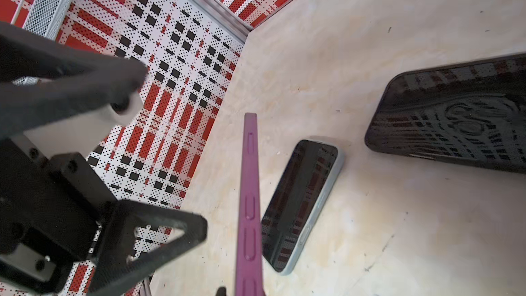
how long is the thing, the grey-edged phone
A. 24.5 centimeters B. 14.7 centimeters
B.
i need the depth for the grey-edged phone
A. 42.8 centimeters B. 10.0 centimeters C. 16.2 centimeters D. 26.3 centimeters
D.
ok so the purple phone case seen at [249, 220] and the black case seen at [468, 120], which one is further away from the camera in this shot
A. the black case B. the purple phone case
A.
